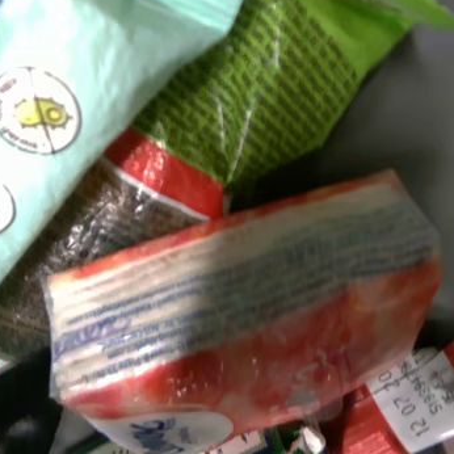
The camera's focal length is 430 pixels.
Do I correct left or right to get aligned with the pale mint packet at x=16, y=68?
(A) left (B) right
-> A
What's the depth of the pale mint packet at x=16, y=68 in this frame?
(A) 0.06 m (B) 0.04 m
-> A
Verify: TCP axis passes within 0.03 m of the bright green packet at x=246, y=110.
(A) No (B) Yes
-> A
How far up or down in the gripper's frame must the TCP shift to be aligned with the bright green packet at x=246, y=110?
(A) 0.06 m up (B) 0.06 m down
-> A
